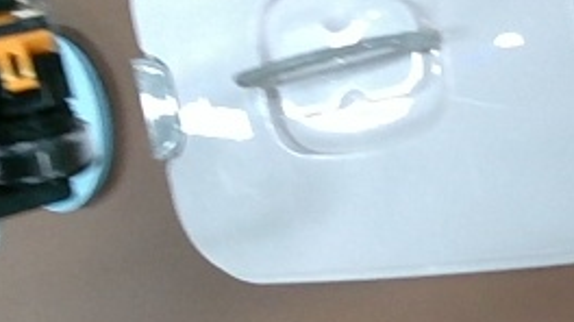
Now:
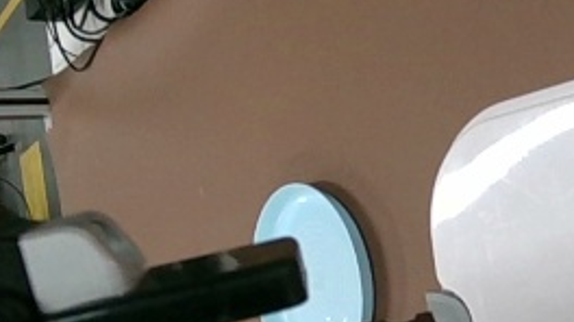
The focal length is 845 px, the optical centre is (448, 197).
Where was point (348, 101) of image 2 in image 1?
out of view
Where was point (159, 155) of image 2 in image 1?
out of view
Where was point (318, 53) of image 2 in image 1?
out of view
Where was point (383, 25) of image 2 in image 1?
out of view
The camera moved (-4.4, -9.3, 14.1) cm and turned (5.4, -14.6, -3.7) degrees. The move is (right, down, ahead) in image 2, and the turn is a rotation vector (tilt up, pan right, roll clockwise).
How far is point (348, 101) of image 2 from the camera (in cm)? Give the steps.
In image 1: out of view, so can't triangulate
Depth ≈ 75.6 cm
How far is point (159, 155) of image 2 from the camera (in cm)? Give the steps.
In image 1: out of view, so can't triangulate
Depth ≈ 106.2 cm
